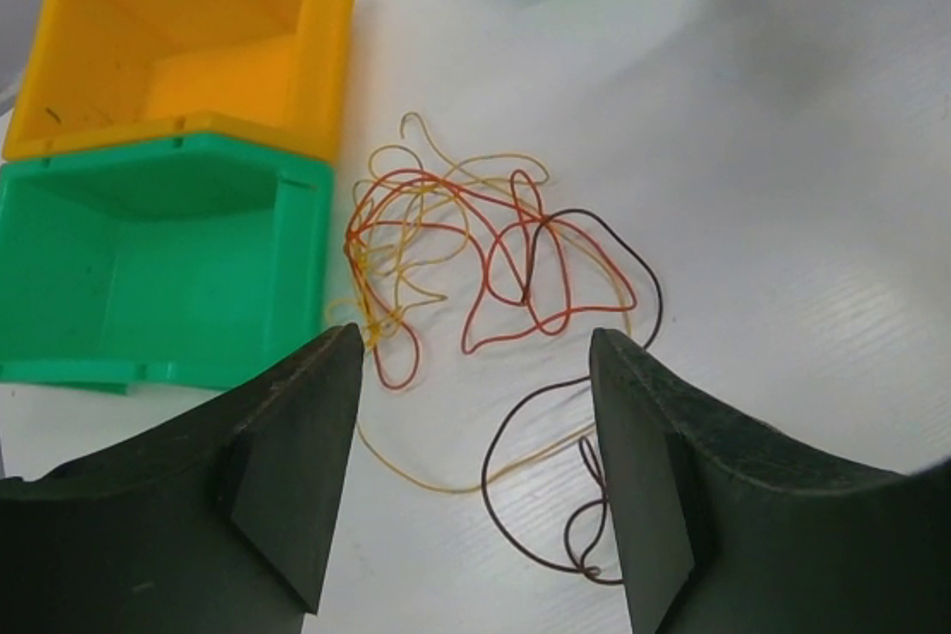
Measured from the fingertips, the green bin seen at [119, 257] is 0.359 m away.
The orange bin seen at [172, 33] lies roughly 0.387 m from the fingertips.
